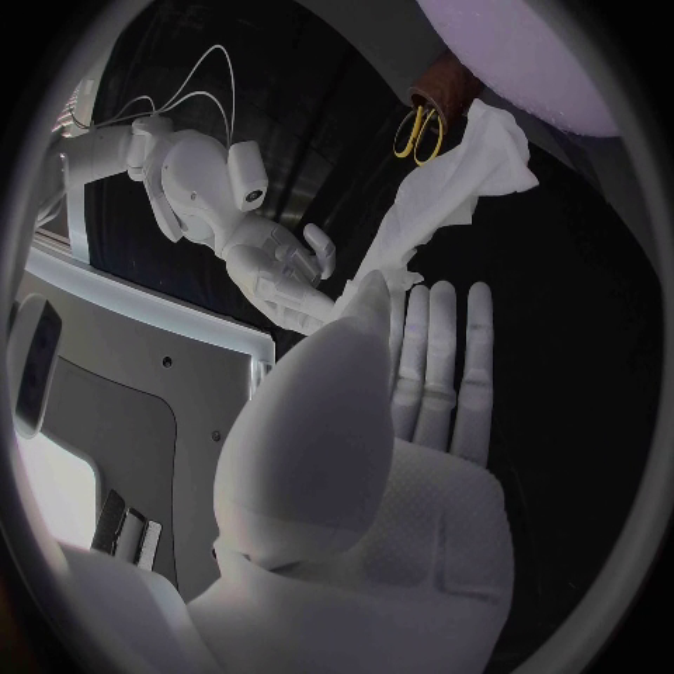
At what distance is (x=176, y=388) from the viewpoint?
3.181ft

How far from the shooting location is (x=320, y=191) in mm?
980

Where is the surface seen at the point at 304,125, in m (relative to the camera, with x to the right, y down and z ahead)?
(-0.178, -0.859, 0.725)

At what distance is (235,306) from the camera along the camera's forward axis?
1341mm

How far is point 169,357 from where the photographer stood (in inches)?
39.27

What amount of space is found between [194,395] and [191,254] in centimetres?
74.5

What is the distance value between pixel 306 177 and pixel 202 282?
3.007 feet

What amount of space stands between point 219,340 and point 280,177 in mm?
1003

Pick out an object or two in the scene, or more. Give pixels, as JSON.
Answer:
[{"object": "balloon", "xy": [539, 58]}, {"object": "mask", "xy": [454, 181]}]

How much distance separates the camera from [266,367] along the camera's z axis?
143.5 centimetres

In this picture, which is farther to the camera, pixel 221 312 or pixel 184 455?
pixel 221 312

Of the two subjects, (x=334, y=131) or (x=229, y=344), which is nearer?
(x=334, y=131)

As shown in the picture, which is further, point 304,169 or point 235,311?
point 235,311

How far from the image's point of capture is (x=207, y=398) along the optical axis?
42.93 inches

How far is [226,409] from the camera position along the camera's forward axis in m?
1.153

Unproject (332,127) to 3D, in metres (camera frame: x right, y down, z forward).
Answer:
(-0.037, -0.852, 0.737)

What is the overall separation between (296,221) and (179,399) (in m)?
1.198

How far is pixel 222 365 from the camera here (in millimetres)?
1235
